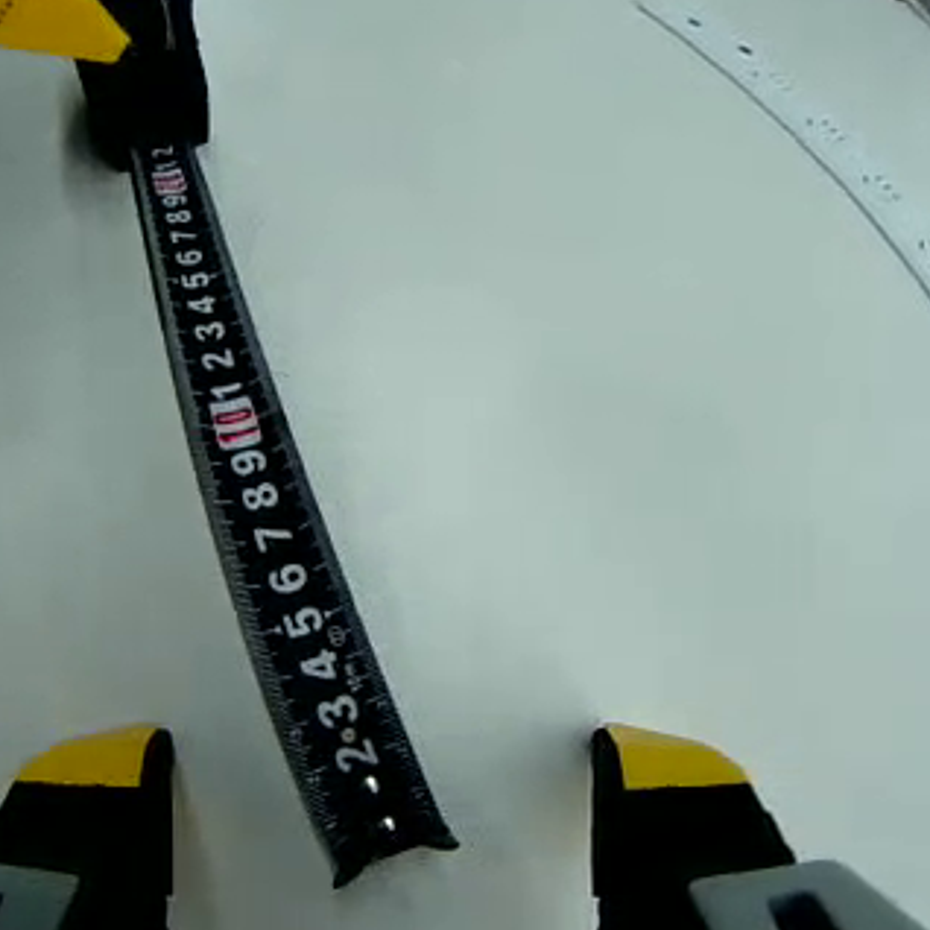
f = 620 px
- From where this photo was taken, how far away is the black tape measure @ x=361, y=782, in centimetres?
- Approx. 10.8 centimetres.
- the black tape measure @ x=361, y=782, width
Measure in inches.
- Approx. 0.9 inches.
